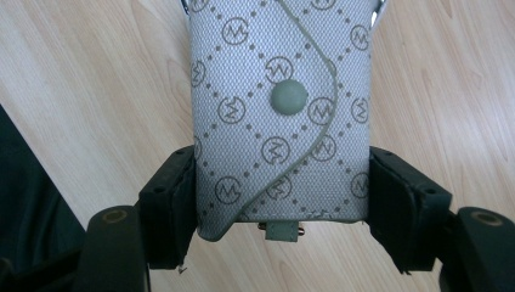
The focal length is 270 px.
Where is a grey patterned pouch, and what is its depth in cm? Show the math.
Position in the image: (279, 110)
Opposite edges: (194, 120), (368, 120)
Apparent span = 368 - 194 = 174 px
Actual span ≈ 5.4 cm
Distance from the camera = focal length · actual span / apparent span = 270 · 5.4 / 174 = 8.4 cm
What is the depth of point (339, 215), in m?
0.084
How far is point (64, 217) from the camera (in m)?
0.272
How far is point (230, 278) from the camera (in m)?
0.250
